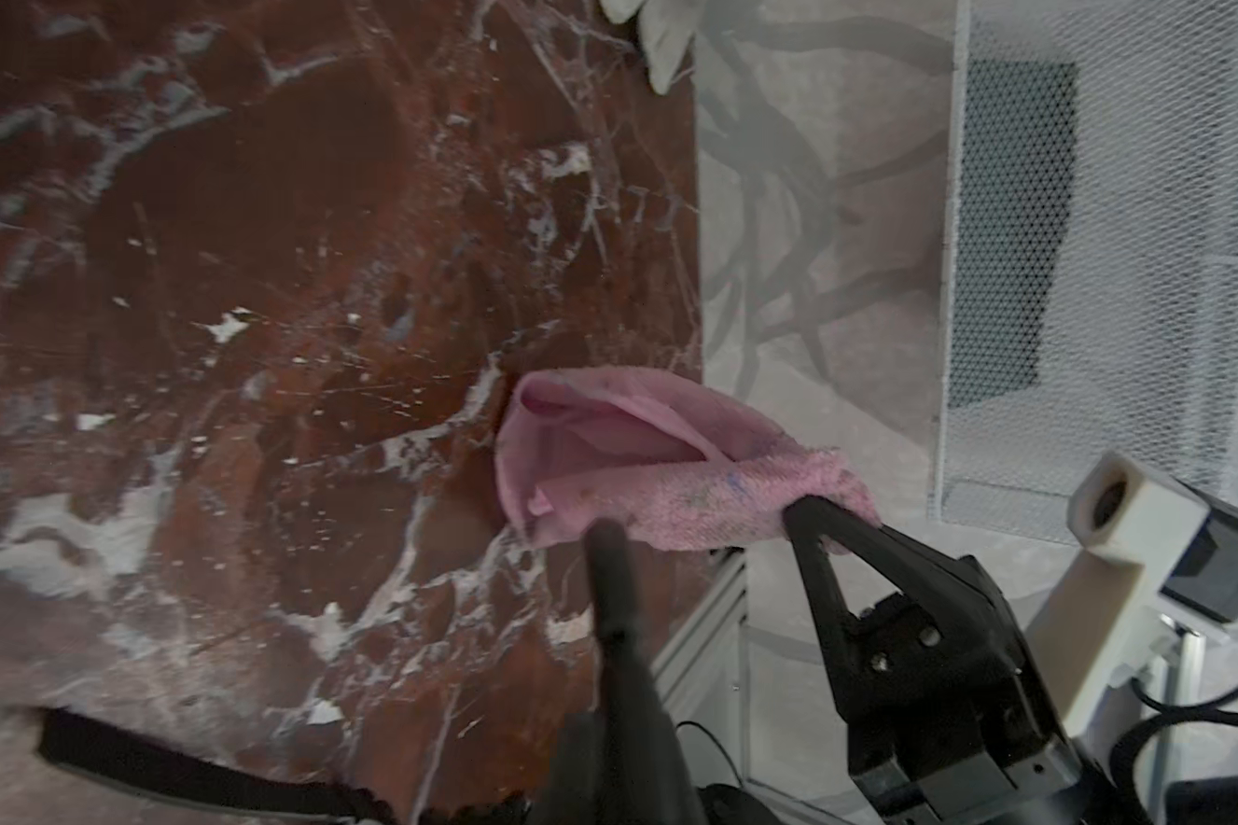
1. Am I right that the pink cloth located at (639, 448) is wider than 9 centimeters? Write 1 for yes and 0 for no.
0
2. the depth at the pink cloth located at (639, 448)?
29.1 centimeters.
